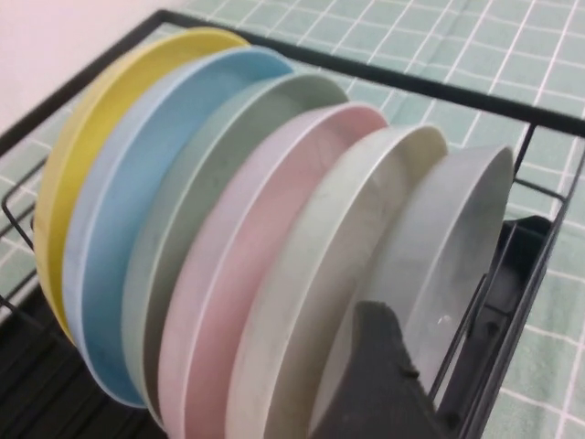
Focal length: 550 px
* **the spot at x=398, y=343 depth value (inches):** 4
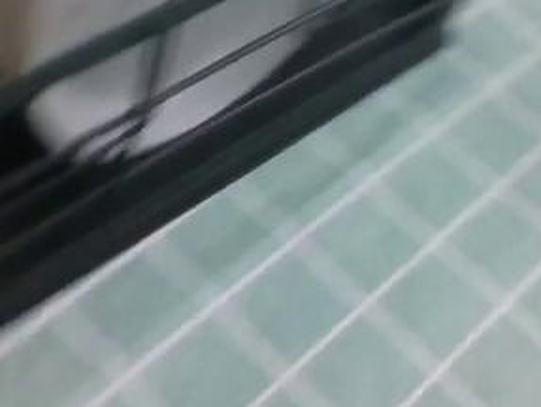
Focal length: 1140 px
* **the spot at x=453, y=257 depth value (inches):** 19
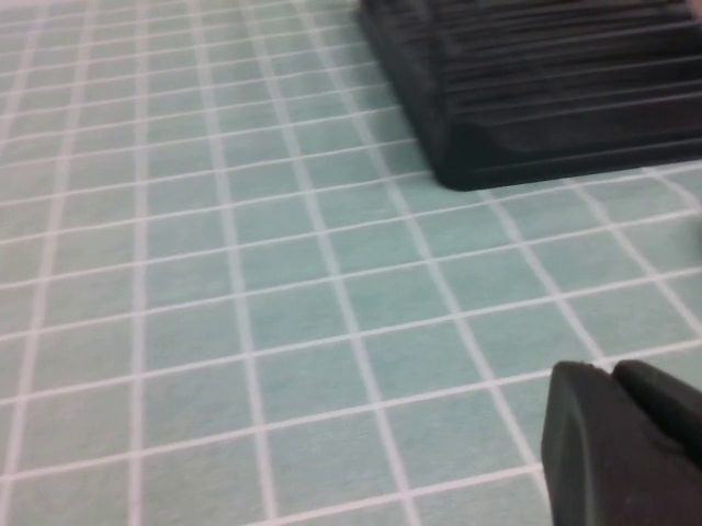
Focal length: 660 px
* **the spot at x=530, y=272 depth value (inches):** 13
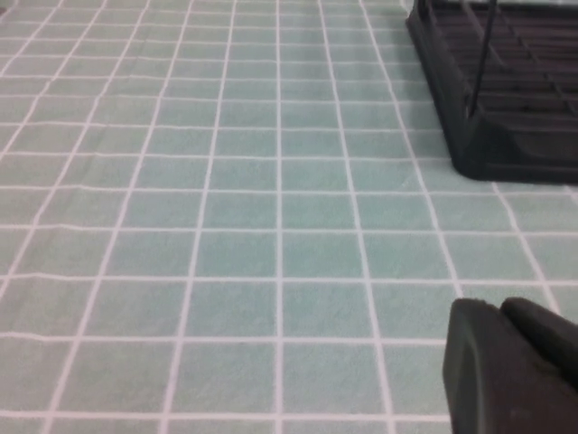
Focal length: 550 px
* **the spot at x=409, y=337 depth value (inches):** 11
